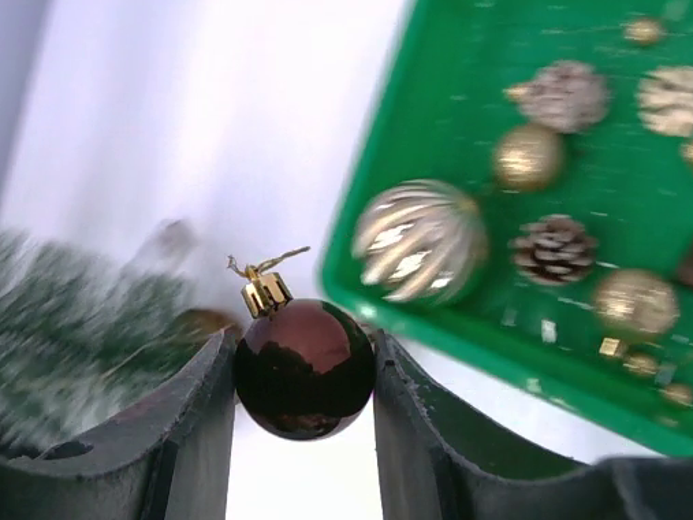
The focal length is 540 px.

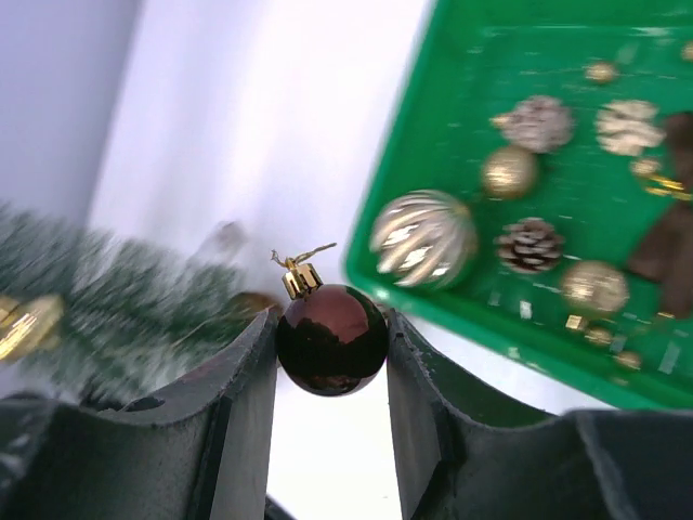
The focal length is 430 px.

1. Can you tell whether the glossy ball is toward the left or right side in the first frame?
Right.
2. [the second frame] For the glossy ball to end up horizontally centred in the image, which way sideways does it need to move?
Left.
